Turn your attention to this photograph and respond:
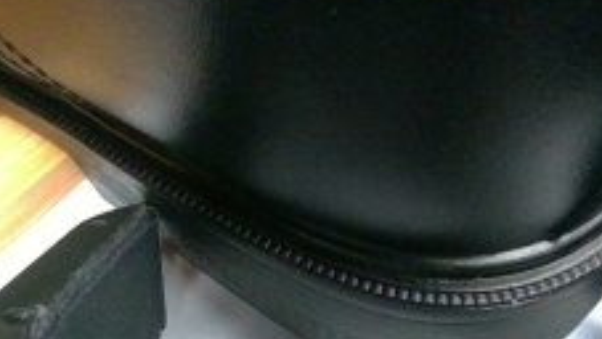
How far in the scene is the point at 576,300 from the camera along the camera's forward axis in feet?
0.245

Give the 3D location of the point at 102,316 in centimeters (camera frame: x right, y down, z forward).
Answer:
(-2.5, 1.9, 7.5)

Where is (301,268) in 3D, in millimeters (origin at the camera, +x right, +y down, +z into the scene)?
(0, 13, 73)

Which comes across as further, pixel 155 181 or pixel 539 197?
pixel 155 181

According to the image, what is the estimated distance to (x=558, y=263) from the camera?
0.069 meters

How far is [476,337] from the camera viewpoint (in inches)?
2.88

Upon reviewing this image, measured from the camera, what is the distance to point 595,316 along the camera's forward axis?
0.104 m

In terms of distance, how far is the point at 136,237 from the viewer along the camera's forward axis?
8.5cm

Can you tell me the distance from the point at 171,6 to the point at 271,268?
0.035m

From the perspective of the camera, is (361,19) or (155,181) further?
(155,181)

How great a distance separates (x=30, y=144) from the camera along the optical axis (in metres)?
0.128

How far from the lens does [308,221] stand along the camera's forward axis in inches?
2.89

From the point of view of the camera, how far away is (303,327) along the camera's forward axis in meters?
0.086

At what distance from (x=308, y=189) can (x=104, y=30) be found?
35 millimetres

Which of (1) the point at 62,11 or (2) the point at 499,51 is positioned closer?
(2) the point at 499,51

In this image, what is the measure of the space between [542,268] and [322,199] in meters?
0.029

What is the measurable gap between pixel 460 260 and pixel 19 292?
0.171ft

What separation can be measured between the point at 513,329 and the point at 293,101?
0.041m

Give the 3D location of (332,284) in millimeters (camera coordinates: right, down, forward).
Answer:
(4, 15, 72)

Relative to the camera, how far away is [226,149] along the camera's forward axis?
0.072 metres
